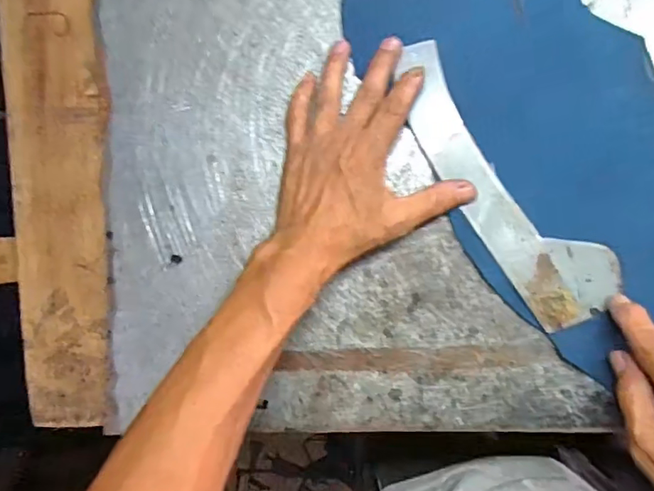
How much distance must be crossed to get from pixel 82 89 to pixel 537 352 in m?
0.409

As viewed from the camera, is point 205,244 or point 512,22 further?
point 205,244

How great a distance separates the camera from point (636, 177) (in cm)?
36.5

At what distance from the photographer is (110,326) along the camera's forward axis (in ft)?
1.392

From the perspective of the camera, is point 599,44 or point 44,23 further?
point 44,23

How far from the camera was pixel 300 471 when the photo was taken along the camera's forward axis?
137.7 centimetres

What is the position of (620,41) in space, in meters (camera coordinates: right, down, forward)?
(0.201, -0.139, 0.363)

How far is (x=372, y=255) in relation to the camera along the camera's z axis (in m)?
0.396

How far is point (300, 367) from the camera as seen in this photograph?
0.401 m

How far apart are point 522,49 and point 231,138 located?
0.222m

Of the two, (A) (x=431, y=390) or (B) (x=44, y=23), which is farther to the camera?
(B) (x=44, y=23)

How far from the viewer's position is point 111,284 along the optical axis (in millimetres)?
425

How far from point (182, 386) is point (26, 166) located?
257mm

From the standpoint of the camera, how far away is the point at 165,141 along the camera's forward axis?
420mm

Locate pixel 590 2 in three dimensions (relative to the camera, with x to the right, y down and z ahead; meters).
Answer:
(0.182, -0.168, 0.367)

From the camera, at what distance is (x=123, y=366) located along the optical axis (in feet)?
1.383

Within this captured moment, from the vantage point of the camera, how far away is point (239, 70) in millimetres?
412

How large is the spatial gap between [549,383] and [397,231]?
0.500 ft

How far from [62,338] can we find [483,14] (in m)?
0.414

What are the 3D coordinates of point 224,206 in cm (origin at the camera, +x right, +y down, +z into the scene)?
(-8.0, -3.1, 41.3)

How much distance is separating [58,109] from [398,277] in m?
0.309
